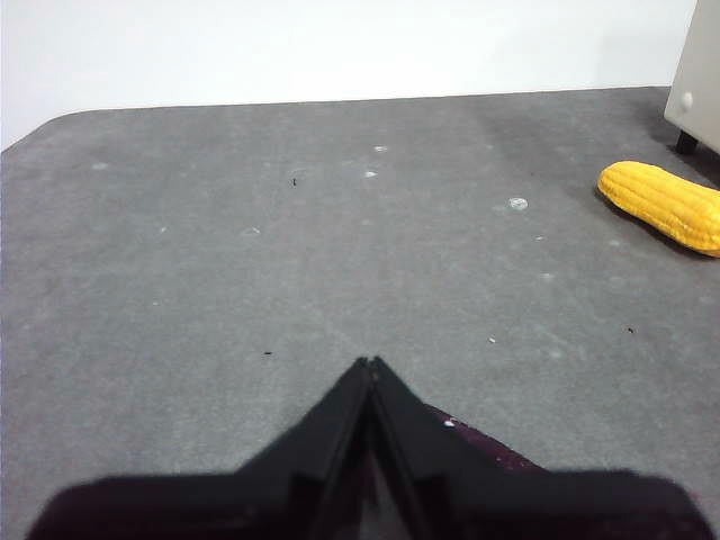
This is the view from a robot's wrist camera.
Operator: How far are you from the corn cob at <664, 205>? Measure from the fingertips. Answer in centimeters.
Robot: 34.8 cm
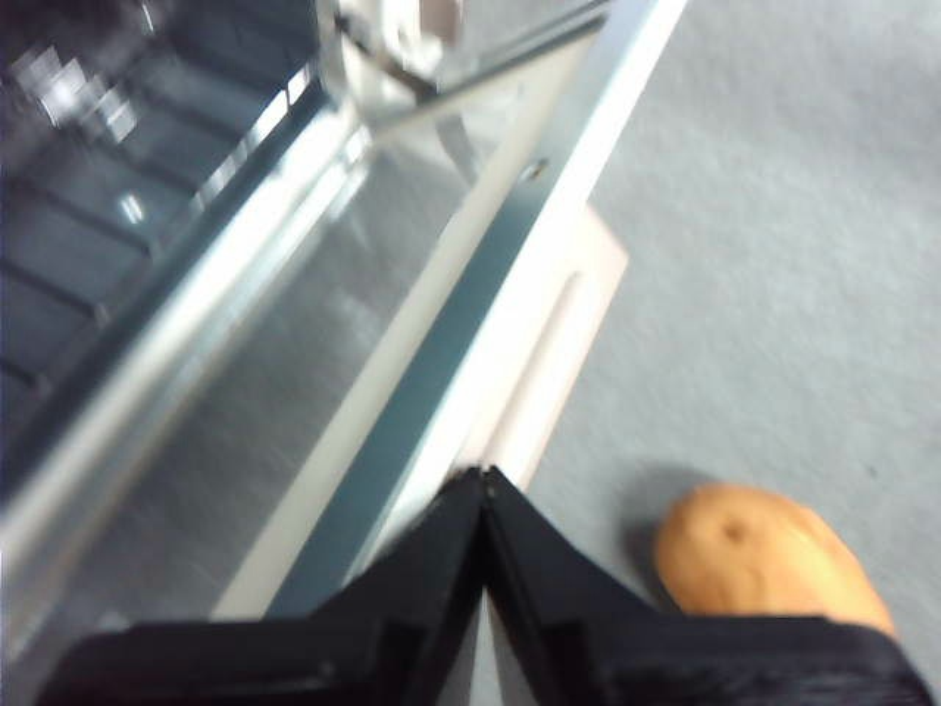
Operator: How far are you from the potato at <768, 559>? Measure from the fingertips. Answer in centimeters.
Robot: 15.9 cm
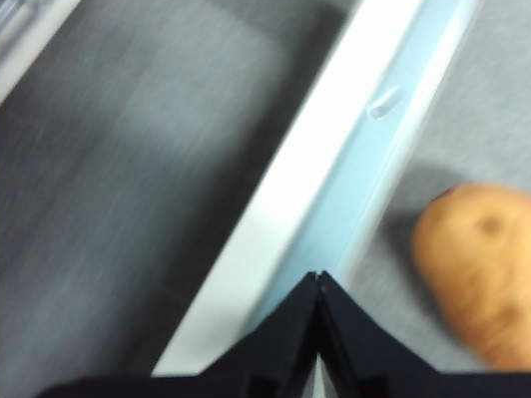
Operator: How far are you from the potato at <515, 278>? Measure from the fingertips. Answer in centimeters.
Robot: 9.1 cm
